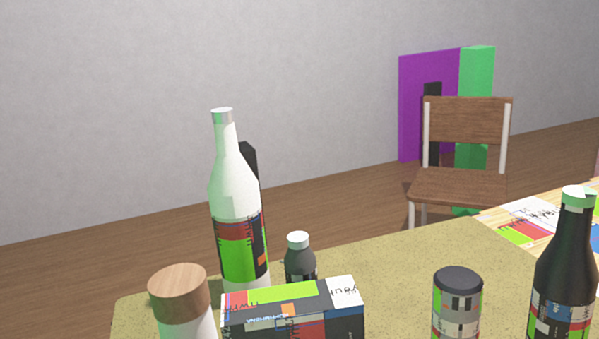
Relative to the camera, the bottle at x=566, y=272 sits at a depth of 44.6cm.
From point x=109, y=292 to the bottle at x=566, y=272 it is 231.7cm.
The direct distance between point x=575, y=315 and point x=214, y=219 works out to 46.0cm.
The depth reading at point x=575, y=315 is 45.5cm.
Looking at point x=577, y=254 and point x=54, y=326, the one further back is point x=54, y=326.
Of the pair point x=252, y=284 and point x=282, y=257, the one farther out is point x=282, y=257.
